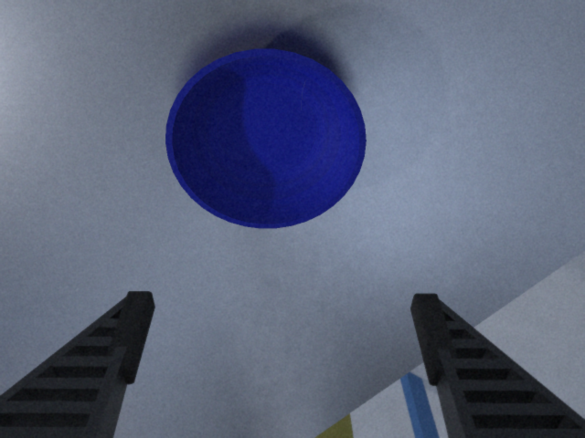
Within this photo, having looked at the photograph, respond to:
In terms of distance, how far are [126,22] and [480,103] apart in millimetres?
169

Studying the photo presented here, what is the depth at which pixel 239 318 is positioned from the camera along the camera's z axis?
12.78 inches

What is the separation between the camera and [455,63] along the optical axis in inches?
8.99

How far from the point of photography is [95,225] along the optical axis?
0.904 feet

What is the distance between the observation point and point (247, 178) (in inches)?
10.01

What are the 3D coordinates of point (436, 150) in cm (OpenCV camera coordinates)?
(7.5, -3.6, 25.5)

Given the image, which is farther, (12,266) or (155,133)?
(12,266)

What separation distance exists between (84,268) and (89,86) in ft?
0.384

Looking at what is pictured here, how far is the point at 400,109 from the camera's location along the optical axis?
0.790 ft

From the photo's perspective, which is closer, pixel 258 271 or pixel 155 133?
pixel 155 133

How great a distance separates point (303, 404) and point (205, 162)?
0.231 m

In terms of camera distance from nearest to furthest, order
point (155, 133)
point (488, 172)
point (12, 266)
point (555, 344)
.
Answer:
point (155, 133) < point (488, 172) < point (12, 266) < point (555, 344)

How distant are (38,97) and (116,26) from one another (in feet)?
0.176

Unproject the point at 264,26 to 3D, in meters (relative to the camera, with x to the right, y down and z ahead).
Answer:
(-0.012, -0.085, 0.216)

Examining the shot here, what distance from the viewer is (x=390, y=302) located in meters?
0.321

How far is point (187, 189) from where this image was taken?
0.236 metres

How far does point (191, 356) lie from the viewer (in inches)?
13.59
